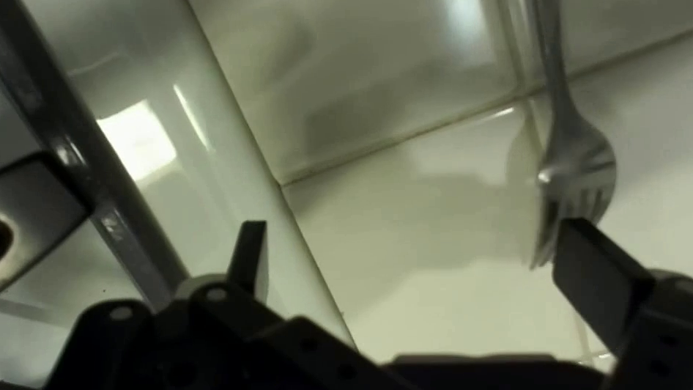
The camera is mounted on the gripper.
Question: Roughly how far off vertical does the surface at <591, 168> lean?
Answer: 90 deg

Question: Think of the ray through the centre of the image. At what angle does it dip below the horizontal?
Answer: 61 deg

